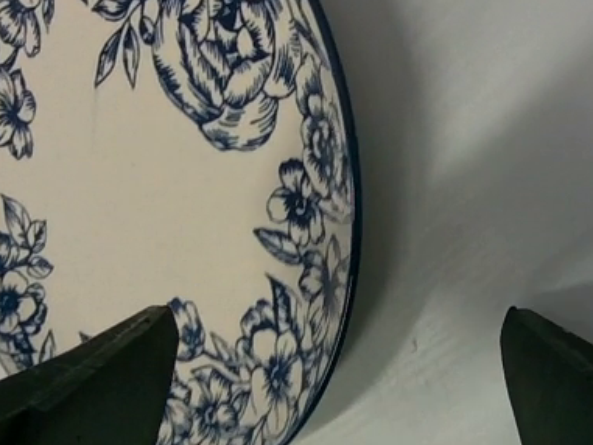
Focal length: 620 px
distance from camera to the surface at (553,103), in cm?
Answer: 13.5
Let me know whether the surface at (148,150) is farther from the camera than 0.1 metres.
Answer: Yes
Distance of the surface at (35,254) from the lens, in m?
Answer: 0.262
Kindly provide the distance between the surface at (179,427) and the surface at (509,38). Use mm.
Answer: 162
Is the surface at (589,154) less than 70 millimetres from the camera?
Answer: No
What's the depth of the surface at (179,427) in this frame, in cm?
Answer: 21.2
